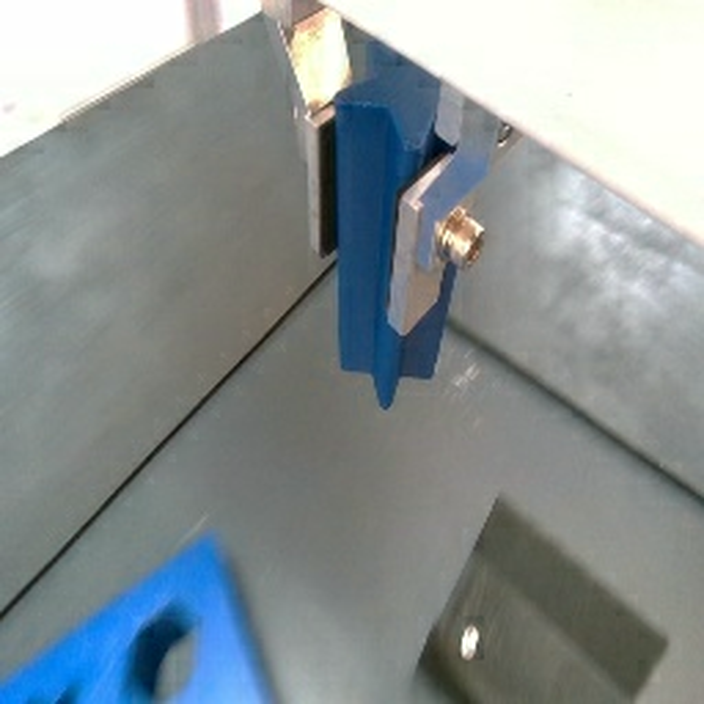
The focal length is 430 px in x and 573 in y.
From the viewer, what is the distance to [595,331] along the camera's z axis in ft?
1.249

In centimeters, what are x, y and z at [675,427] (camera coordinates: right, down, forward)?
(27.6, 4.5, 35.5)

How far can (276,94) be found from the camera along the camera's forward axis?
0.441 meters

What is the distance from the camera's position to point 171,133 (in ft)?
1.262

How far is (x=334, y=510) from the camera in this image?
35.5 centimetres

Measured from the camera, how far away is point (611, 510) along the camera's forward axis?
34.9cm

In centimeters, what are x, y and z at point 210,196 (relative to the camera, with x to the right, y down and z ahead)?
(-12.6, -11.2, 40.5)

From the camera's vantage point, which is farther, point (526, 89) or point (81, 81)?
point (81, 81)

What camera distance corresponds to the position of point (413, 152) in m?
0.118

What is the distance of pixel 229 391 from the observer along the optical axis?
415 mm

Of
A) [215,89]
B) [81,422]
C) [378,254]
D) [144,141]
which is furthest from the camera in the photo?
[215,89]

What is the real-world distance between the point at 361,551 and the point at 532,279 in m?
0.245

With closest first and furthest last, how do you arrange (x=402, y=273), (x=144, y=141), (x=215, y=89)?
1. (x=402, y=273)
2. (x=144, y=141)
3. (x=215, y=89)

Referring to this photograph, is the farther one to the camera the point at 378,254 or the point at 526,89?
the point at 378,254

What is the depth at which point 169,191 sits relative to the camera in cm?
38.4

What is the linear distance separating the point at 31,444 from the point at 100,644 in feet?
0.453

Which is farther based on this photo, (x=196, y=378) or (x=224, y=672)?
(x=196, y=378)

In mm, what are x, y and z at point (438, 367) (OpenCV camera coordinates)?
(93, 9, 424)

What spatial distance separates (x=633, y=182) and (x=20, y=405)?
391 millimetres

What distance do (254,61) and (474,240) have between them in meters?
0.399

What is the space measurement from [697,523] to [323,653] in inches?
12.03

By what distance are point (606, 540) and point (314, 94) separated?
346 mm

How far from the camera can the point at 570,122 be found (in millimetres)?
65
